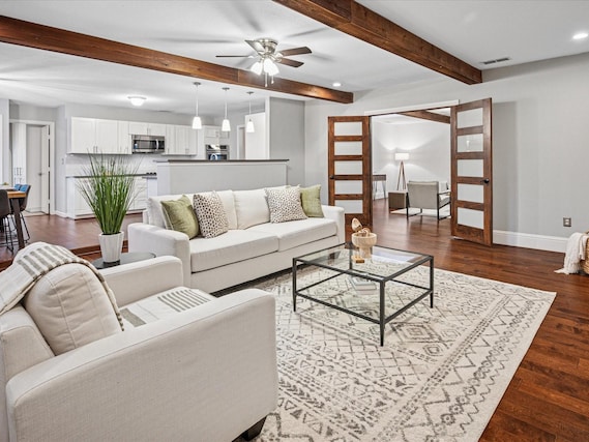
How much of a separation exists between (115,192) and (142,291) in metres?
0.89

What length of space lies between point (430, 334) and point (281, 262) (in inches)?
66.1

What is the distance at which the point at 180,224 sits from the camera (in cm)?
341

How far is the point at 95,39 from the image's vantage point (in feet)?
12.8

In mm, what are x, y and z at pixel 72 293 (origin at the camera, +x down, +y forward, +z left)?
(223, 1195, 683)

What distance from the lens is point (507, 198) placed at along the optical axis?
5304 mm

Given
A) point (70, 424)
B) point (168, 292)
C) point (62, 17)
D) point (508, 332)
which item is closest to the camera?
point (70, 424)

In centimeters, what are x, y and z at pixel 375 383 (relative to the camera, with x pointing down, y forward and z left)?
(85, 202, -42)

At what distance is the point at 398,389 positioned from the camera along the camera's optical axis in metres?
1.96

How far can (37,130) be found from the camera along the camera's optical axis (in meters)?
8.38

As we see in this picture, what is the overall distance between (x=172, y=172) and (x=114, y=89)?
3010 millimetres

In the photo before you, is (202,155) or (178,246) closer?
(178,246)

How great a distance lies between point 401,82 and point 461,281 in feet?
12.1

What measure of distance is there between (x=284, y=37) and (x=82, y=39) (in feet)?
6.52

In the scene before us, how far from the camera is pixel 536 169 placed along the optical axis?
502cm

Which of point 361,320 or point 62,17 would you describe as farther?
point 62,17

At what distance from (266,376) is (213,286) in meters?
1.75

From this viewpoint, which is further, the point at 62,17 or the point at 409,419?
the point at 62,17

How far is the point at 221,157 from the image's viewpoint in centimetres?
962

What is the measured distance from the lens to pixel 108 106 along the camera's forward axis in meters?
8.24

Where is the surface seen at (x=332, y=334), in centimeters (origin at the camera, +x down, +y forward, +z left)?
(76, 259, -26)

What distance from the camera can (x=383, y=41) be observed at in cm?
355

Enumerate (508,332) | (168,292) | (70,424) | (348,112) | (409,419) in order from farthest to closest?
(348,112) → (508,332) → (168,292) → (409,419) → (70,424)
